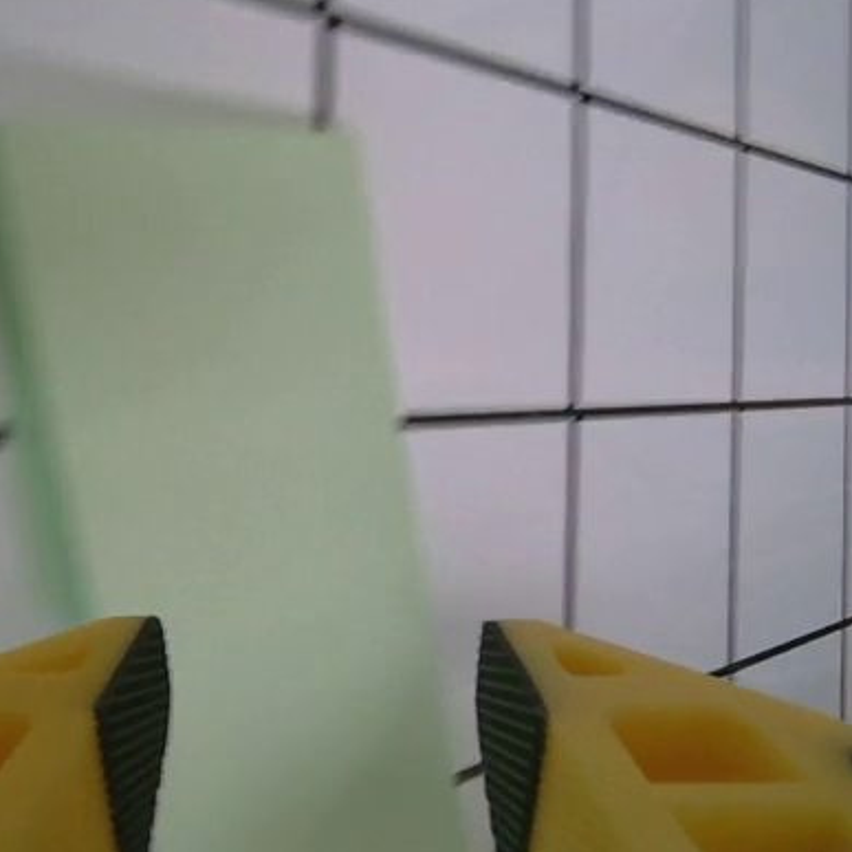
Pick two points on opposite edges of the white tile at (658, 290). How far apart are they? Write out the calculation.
True span ≈ 9.3 cm
Endpoints: (656, 400), (661, 130)
Span in the image = √((661 − 656)² + (400 − 130)²) = 270 px
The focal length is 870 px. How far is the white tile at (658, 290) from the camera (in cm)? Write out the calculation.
Distance from the camera = focal length × true span ÷ span in the image = 870 × 9.3 ÷ 270 = 30.0 cm
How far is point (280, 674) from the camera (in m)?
0.207
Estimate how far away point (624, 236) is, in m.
0.286
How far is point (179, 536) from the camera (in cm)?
18.9
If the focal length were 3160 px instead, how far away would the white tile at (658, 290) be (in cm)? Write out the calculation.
Distance from the camera = focal length × true span ÷ span in the image = 3160 × 9.3 ÷ 270 = 108.8 cm
